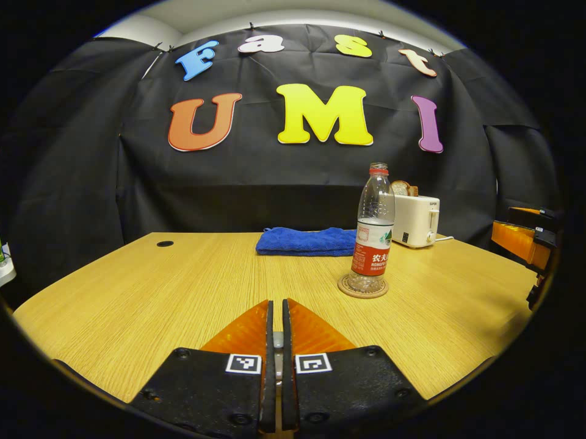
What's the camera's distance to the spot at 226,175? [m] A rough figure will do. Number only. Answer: 0.61
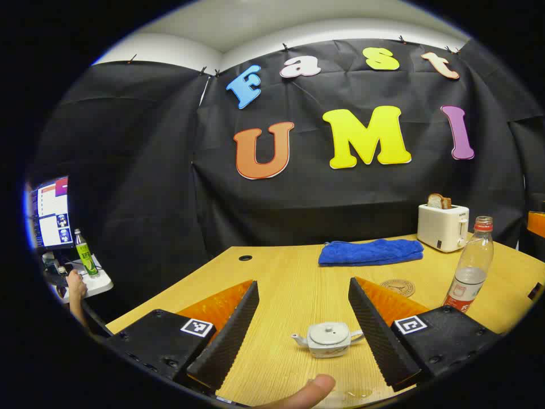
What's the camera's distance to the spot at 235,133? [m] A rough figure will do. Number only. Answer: 0.85
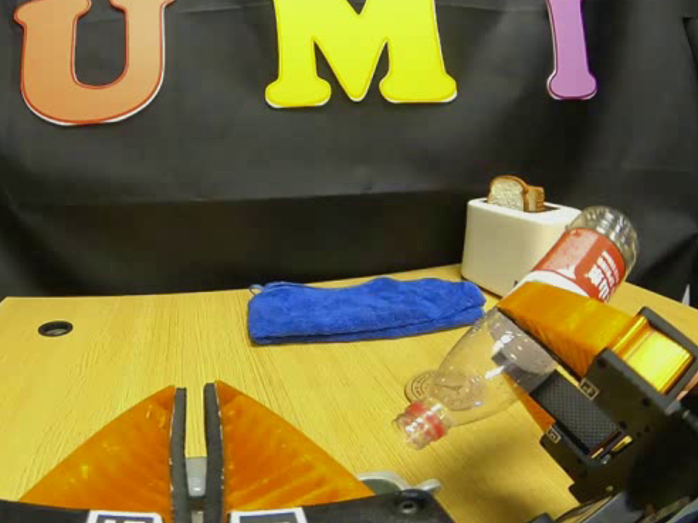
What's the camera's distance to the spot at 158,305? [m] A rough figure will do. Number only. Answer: 0.68
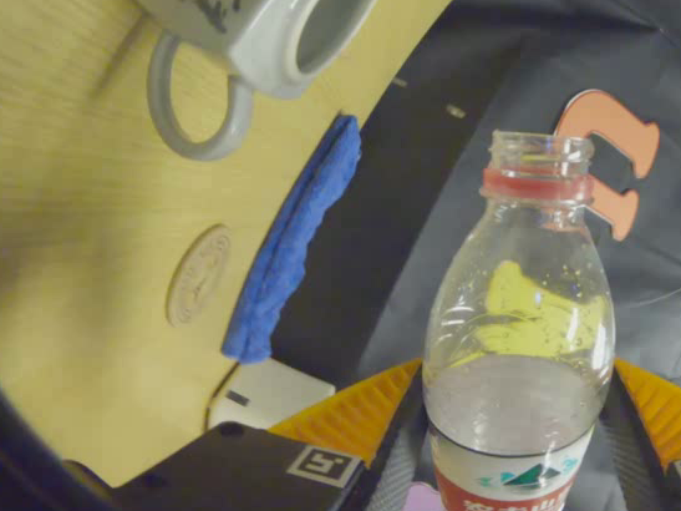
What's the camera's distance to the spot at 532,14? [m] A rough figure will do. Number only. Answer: 0.70
